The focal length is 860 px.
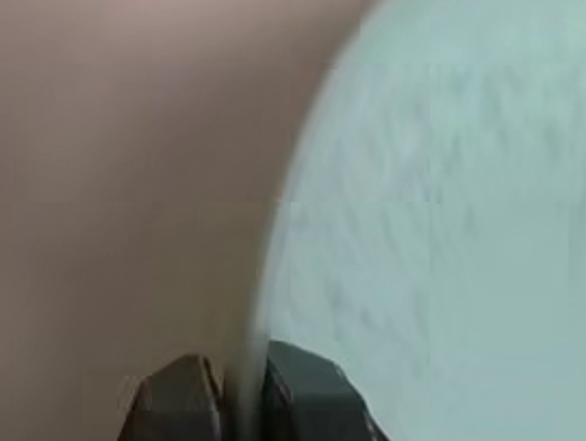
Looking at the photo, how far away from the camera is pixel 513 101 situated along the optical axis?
160 mm

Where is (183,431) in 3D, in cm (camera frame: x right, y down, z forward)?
(-0.9, 1.8, 7.3)

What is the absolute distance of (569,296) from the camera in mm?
157

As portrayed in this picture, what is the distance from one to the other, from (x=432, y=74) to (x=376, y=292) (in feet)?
0.134

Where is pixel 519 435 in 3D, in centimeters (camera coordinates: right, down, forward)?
(3.5, 3.3, 13.7)

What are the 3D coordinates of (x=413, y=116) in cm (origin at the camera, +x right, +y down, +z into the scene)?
(1.8, -1.6, 14.3)

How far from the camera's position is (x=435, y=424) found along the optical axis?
4.98 inches

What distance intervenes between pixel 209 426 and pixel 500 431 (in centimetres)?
7.3

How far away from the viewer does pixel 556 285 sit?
0.511 feet

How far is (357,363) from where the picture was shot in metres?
0.119

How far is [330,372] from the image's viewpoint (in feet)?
0.276

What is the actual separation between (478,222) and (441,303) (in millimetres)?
18

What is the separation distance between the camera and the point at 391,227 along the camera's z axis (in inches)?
5.25

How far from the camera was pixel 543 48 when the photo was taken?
168mm

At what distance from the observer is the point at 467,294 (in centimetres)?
14.1
